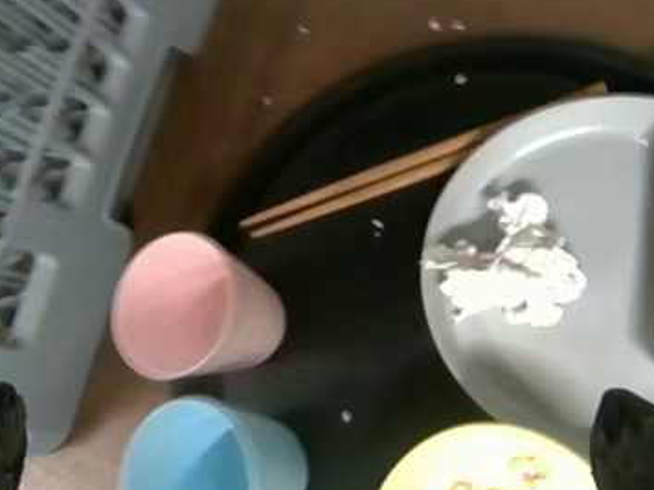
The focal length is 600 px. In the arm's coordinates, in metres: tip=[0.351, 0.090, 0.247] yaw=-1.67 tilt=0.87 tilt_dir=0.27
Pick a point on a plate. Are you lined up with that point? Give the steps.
Plate: pixel (581, 153)
Where the gripper would land if lowered vertically: (482, 426)
Gap right in the image ≈ 0.061 m
Gap up in the image ≈ 0.142 m
Image right, in the arm's axes = (cos(yaw), sin(yaw)) = (cos(-1.67), sin(-1.67)) = (-0.099, -0.995)
Image up, in the arm's axes = (-sin(yaw), cos(yaw)) = (0.995, -0.099)
Move = gap right × image right + gap up × image up = 0.061 × (-0.099, -0.995) + 0.142 × (0.995, -0.099) = (0.135, -0.075) m
Goal = tip + move = (0.351, 0.090) + (0.135, -0.075) = (0.486, 0.015) m
Distance to move = √(0.135² + (-0.075)²) = 0.154 m
Lined up (within 0.02 m)? 0.154 ≥ 0.02, so no
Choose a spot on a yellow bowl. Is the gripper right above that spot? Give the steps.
Yellow bowl: pixel (467, 454)
Where the gripper would land if lowered vertically: (482, 426)
Gap right in the image ≈ -0.009 m
Gap up in the image ≈ -0.013 m
Image right, in the arm's axes = (cos(yaw), sin(yaw)) = (cos(-1.67), sin(-1.67)) = (-0.099, -0.995)
Image up, in the arm's axes = (-sin(yaw), cos(yaw)) = (0.995, -0.099)
Move = gap right × image right + gap up × image up = -0.009 × (-0.099, -0.995) + (-0.013) × (0.995, -0.099) = (-0.012, 0.010) m
Goal = tip + move = (0.351, 0.090) + (-0.012, 0.010) = (0.339, 0.100) m
Distance to move = √((-0.012)² + 0.010²) = 0.016 m
Lined up (within 0.02 m)? 0.016 < 0.02, so yes
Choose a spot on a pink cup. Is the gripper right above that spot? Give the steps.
Pink cup: pixel (197, 316)
Where the gripper would land if lowered vertically: (482, 426)
Gap right in the image ≈ -0.160 m
Gap up in the image ≈ 0.059 m
Image right, in the arm's axes = (cos(yaw), sin(yaw)) = (cos(-1.67), sin(-1.67)) = (-0.099, -0.995)
Image up, in the arm's axes = (-sin(yaw), cos(yaw)) = (0.995, -0.099)
Move = gap right × image right + gap up × image up = -0.160 × (-0.099, -0.995) + 0.059 × (0.995, -0.099) = (0.075, 0.153) m
Goal = tip + move = (0.351, 0.090) + (0.075, 0.153) = (0.426, 0.243) m
Distance to move = √(0.075² + 0.153²) = 0.170 m
Lined up (within 0.02 m)? 0.170 ≥ 0.02, so no
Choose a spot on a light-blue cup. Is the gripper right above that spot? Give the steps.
Light-blue cup: pixel (214, 463)
Where the gripper would land if lowered vertically: (482, 426)
Gap right in the image ≈ -0.150 m
Gap up in the image ≈ -0.021 m
Image right, in the arm's axes = (cos(yaw), sin(yaw)) = (cos(-1.67), sin(-1.67)) = (-0.099, -0.995)
Image up, in the arm's axes = (-sin(yaw), cos(yaw)) = (0.995, -0.099)
Move = gap right × image right + gap up × image up = -0.150 × (-0.099, -0.995) + (-0.021) × (0.995, -0.099) = (-0.006, 0.151) m
Goal = tip + move = (0.351, 0.090) + (-0.006, 0.151) = (0.345, 0.241) m
Distance to move = √((-0.006)² + 0.151²) = 0.151 m
Lined up (within 0.02 m)? 0.151 ≥ 0.02, so no
